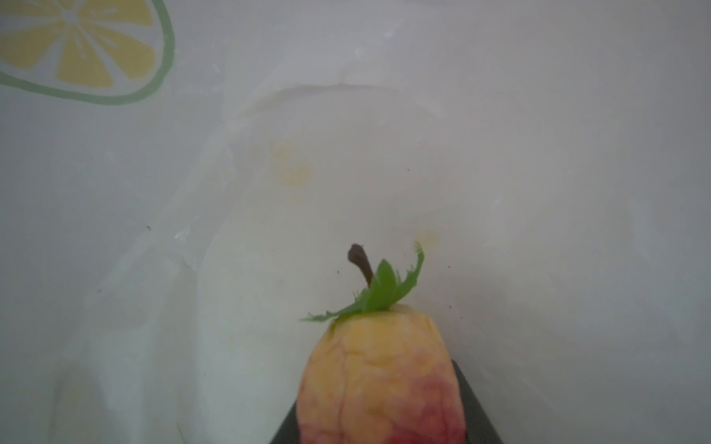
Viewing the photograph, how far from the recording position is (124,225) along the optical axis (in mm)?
156

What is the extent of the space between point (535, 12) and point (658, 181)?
0.299 ft

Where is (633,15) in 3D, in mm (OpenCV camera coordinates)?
(127, -89, 115)

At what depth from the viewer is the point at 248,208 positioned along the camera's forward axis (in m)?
0.138

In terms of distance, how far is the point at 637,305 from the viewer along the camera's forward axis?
0.288 feet

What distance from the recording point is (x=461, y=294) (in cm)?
10.4

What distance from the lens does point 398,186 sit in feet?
0.400

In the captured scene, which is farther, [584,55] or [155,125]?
[155,125]

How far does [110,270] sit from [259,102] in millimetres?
119

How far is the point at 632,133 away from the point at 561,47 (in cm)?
4.9

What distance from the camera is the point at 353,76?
14.0cm

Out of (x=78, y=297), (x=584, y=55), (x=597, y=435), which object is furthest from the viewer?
(x=78, y=297)

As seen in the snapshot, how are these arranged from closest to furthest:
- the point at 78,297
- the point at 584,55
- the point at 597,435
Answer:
the point at 597,435 → the point at 584,55 → the point at 78,297

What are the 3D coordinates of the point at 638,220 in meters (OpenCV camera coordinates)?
(0.105, -0.001, 0.094)

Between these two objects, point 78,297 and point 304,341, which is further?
point 78,297

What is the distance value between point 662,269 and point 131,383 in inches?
8.63

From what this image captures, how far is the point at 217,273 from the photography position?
5.21 inches

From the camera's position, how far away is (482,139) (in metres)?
0.118

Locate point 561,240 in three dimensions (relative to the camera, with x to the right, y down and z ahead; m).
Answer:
(0.080, 0.007, 0.100)

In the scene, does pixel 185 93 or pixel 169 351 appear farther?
pixel 185 93

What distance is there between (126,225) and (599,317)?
0.748 ft

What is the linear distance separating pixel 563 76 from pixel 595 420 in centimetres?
12.8

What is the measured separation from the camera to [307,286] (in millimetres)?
119
